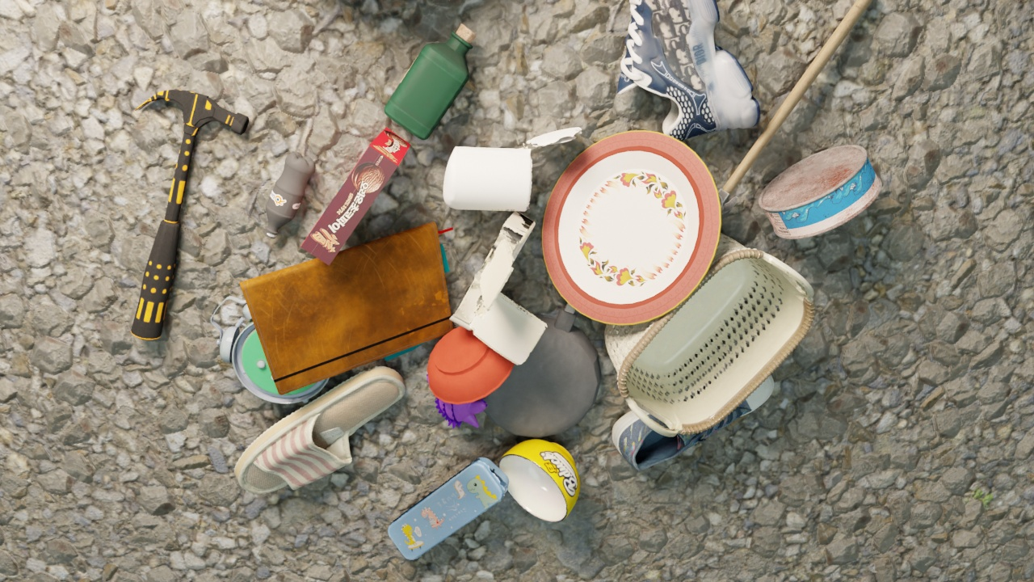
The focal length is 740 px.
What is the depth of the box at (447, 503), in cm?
103.5
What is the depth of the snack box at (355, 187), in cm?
84.5
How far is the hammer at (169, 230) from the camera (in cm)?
90.8
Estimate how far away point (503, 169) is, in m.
0.839
